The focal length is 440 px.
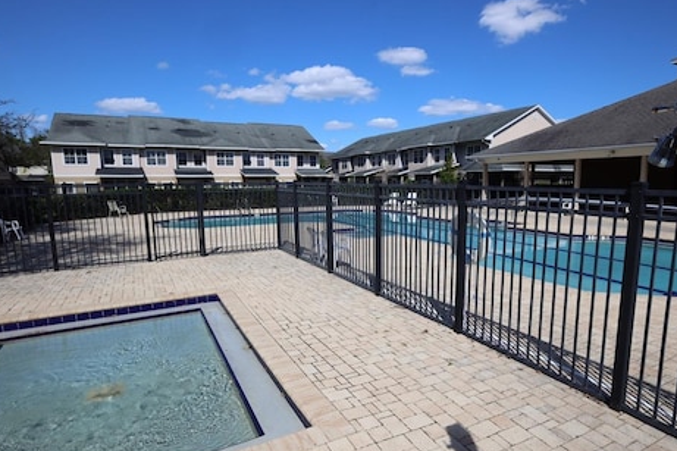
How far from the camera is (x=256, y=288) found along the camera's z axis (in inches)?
319

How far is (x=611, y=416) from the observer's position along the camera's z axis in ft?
11.3

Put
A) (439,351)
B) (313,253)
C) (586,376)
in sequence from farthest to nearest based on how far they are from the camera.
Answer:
(313,253)
(439,351)
(586,376)

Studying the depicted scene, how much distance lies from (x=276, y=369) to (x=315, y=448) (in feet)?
4.94

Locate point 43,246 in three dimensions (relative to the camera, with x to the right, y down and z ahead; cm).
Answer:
(-898, 65, 1400)

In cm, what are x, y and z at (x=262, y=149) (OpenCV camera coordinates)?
(-730, -740, 4334)

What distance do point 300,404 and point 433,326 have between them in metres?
2.43

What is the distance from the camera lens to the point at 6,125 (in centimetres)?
1793

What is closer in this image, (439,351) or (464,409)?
(464,409)

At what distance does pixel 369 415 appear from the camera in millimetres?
3636

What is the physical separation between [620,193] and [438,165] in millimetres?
41268

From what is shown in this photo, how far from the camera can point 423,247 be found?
13921mm

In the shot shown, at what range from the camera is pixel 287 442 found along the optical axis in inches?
130

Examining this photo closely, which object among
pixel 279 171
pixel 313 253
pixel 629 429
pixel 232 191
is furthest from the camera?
pixel 279 171

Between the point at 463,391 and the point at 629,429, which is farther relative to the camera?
the point at 463,391

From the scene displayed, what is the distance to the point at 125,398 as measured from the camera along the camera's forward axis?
487 centimetres

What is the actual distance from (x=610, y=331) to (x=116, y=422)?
581 cm

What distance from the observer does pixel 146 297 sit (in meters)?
7.72

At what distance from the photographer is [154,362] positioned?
226 inches

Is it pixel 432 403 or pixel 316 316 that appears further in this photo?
pixel 316 316

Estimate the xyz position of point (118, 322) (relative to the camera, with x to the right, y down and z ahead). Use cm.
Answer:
(-342, 153, 703)

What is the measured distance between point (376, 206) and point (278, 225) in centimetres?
640

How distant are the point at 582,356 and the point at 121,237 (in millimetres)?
15964
